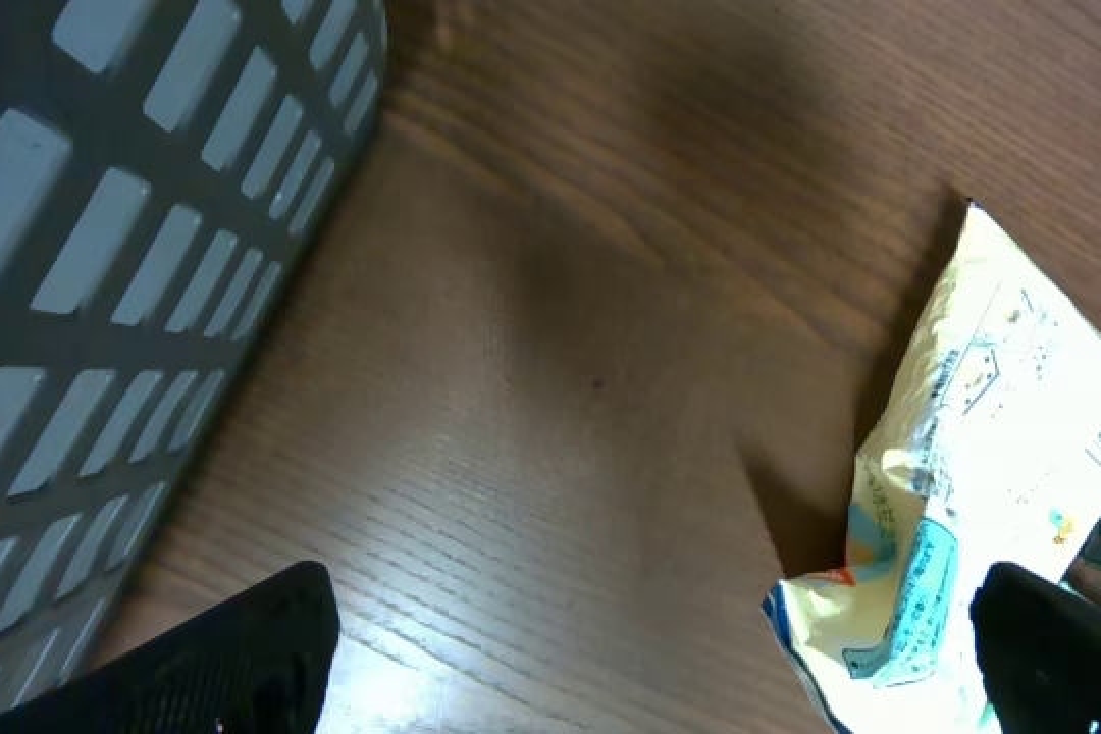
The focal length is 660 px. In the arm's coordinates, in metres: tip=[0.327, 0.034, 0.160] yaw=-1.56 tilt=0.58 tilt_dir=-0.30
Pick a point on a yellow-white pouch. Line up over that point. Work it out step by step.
Yellow-white pouch: at (1022, 421)
Spot straight below the gripper: (562, 490)
Gap right in the picture ≈ 0.168 m
Gap up in the picture ≈ 0.029 m
Picture right, in the arm's axes = (cos(yaw), sin(yaw)) = (cos(-1.56), sin(-1.56)) = (0.011, -1.000)
Picture up, in the arm's axes = (-sin(yaw), cos(yaw)) = (1.000, 0.011)
Move = gap right × picture right + gap up × picture up = 0.168 × (0.011, -1.000) + 0.029 × (1.000, 0.011) = (0.031, -0.168) m
Goal = tip + move = (0.327, 0.034) + (0.031, -0.168) = (0.358, -0.134) m
Distance to move = √(0.031² + (-0.168)²) = 0.171 m
Lined up already (within 0.02 m)? 0.171 ≥ 0.02, so no
